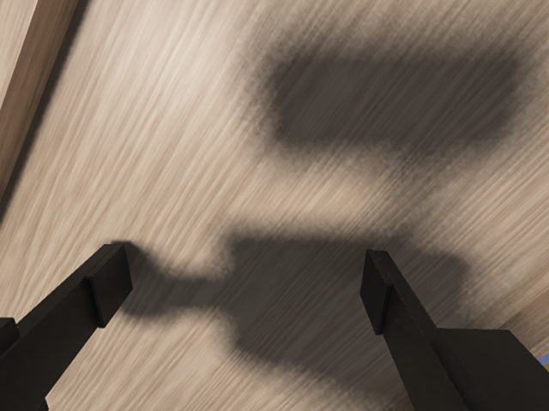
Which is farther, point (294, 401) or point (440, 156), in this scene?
point (294, 401)

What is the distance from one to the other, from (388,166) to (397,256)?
36 millimetres

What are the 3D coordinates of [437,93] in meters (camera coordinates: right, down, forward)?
(0.049, -0.033, 0.089)

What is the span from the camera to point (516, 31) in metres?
0.08

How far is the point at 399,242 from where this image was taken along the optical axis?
0.355 ft

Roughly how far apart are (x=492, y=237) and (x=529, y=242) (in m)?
0.01

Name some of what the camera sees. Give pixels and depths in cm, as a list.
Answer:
- tray (273, 187): 9.9 cm

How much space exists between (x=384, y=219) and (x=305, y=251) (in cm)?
3.0

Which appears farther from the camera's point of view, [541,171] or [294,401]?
[294,401]

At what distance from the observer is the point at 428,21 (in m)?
0.08

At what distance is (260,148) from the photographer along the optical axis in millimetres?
94

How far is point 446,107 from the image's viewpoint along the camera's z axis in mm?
90

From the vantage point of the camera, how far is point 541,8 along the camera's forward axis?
0.265 feet

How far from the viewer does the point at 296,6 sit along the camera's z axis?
0.08 metres

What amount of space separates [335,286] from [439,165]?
0.186 ft

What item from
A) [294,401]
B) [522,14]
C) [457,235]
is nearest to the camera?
[522,14]

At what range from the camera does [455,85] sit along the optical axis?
0.09 metres

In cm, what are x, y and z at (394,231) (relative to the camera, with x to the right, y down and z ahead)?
(4.3, 0.9, 10.6)
